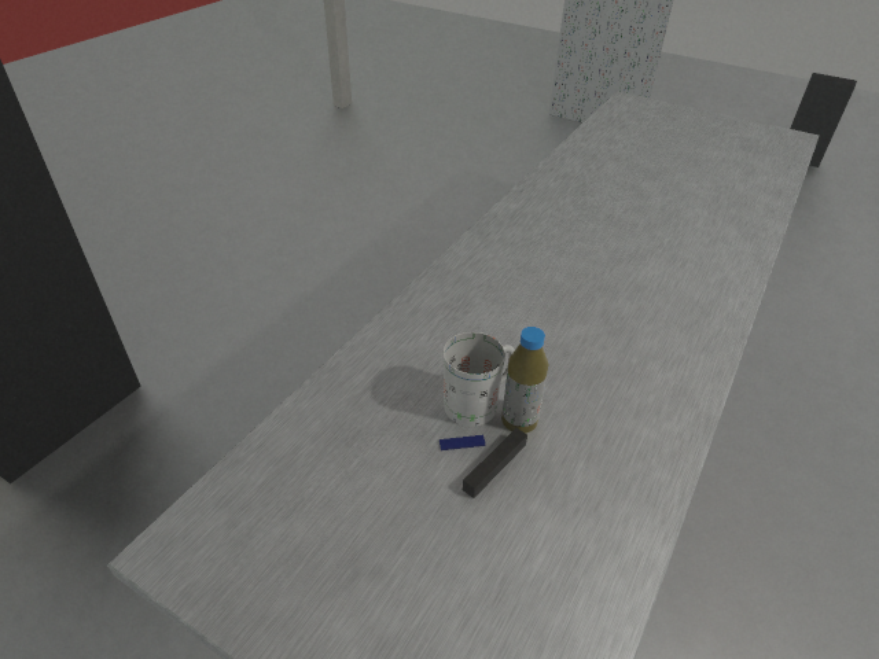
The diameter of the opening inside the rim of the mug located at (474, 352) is 0.08m.
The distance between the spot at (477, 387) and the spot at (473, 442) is 0.08m.
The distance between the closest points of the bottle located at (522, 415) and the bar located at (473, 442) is 0.04m.
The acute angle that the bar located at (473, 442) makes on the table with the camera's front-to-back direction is 81°.
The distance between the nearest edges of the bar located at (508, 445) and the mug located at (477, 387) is 0.04m.
